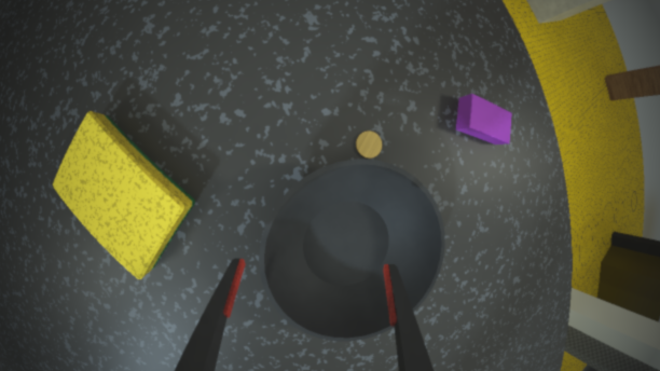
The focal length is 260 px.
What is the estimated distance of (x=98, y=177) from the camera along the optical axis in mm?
126

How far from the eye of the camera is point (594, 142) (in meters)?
1.405

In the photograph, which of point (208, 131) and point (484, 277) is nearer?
point (208, 131)

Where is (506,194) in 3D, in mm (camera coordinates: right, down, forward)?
(170, 9, 216)

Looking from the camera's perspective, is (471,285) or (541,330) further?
(541,330)

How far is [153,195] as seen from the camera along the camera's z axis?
0.444 ft

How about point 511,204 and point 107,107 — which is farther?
point 511,204

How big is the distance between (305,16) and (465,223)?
21.3 centimetres

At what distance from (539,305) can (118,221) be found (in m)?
0.453

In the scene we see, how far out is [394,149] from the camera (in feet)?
0.620

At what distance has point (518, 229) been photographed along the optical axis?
0.223 m

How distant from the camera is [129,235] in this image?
13.3 cm

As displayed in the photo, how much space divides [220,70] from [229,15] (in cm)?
4.6

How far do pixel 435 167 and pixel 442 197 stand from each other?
0.026 metres

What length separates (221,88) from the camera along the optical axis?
0.532 feet

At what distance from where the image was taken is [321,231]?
0.179 m

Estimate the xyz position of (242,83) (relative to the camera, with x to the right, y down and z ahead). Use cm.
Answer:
(-6.0, -6.9, 16.5)
